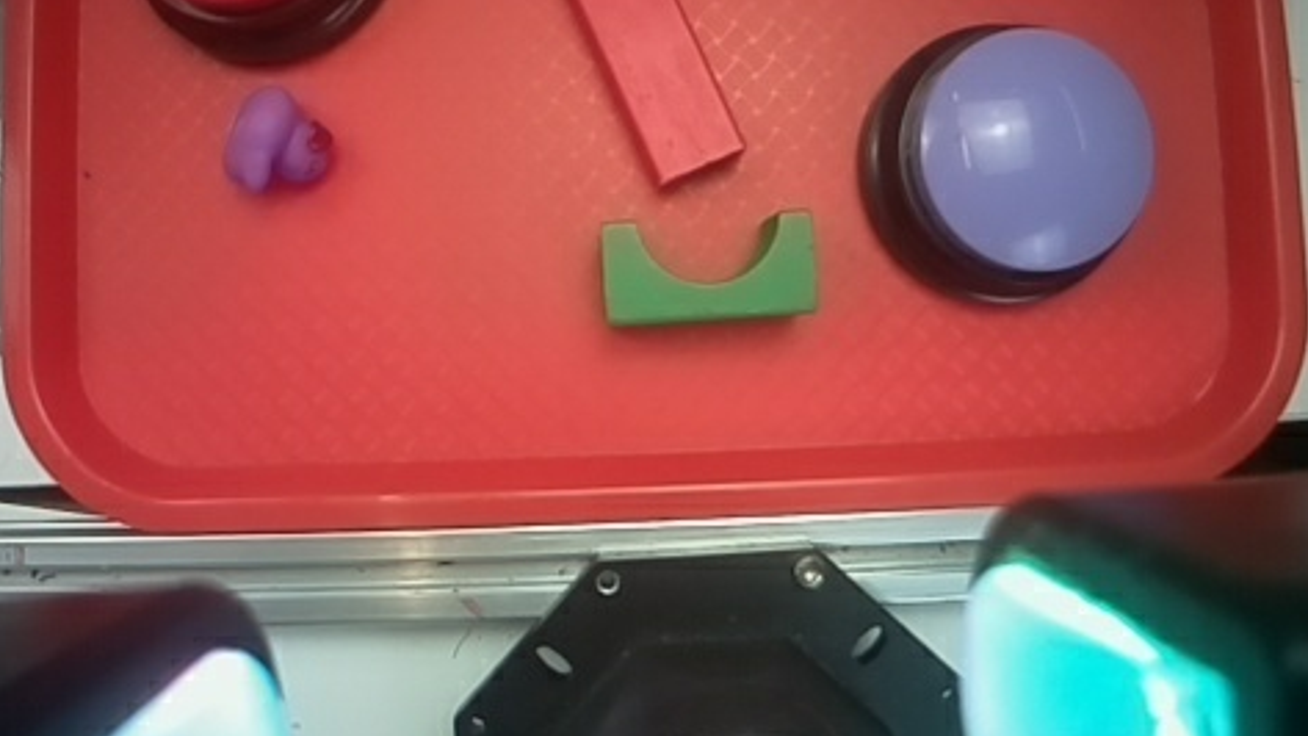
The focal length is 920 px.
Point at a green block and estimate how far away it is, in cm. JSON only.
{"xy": [712, 302], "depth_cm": 25.9}
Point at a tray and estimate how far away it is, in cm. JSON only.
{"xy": [76, 419], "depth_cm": 27.5}
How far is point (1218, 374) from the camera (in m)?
0.290
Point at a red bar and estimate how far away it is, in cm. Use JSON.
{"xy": [640, 29], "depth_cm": 27.7}
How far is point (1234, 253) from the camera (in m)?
0.291
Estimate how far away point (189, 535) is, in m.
0.276
